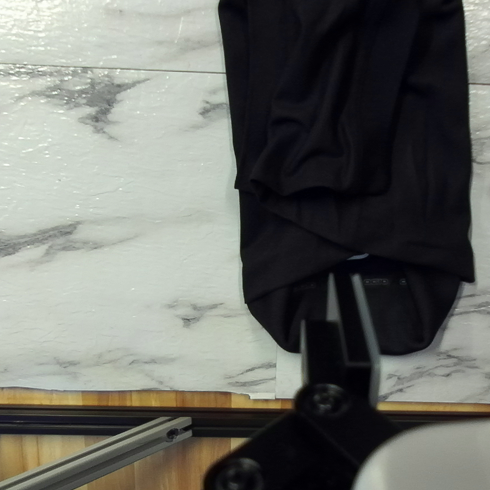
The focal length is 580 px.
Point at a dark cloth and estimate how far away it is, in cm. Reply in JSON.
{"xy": [344, 53], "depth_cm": 41.4}
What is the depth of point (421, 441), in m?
0.078
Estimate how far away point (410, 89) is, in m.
0.448
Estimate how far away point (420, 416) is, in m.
0.535
